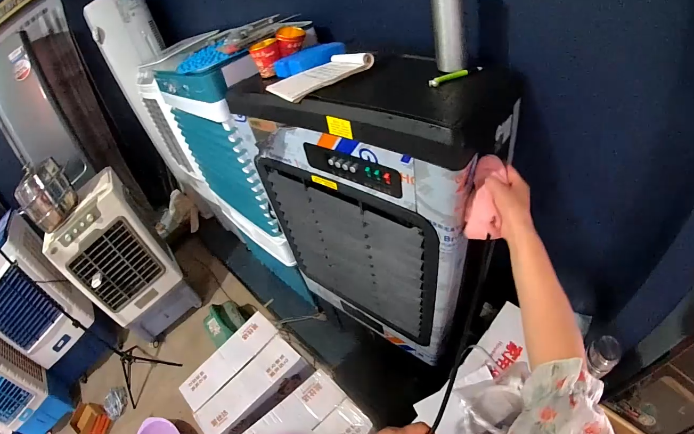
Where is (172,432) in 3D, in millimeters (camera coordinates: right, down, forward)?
(-844, 990, 1140)

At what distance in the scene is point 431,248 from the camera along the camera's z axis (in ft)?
1.971

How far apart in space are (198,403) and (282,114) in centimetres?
78.7

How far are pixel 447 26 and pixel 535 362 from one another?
569mm

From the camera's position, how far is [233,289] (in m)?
1.876

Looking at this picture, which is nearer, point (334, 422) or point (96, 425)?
point (334, 422)

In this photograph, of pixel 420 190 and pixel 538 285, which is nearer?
pixel 538 285

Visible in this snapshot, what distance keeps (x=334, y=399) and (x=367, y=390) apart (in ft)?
2.084

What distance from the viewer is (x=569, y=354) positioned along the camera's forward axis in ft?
0.983

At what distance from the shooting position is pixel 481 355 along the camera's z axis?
73.7 centimetres

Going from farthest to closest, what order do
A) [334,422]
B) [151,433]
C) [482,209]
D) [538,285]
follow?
1. [151,433]
2. [334,422]
3. [482,209]
4. [538,285]

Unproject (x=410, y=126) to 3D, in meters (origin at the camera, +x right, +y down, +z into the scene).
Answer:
(0.089, -0.130, 0.452)

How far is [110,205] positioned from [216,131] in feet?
2.426

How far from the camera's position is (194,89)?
2.680 feet

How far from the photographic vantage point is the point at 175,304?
1.679 m

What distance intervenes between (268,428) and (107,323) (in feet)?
5.764

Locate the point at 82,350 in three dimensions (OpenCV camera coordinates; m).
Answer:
(-1.651, 0.757, 1.407)

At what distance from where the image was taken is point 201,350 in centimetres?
157.4

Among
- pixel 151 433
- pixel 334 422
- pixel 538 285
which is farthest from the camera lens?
pixel 151 433

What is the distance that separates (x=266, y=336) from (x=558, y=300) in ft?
2.534

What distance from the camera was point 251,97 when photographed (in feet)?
2.197

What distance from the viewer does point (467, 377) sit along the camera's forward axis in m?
0.693

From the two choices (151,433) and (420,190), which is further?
(151,433)
